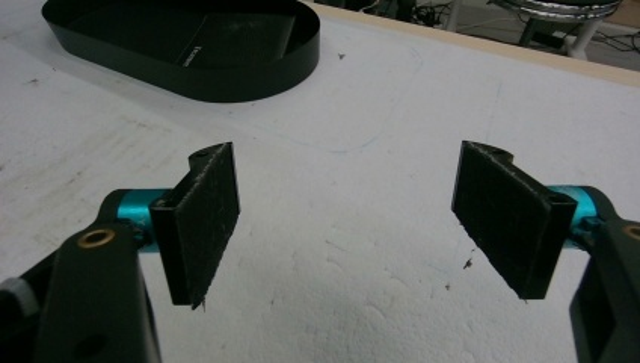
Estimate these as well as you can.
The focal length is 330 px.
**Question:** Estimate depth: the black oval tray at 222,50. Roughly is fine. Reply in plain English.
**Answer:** Approximately 0.32 meters.

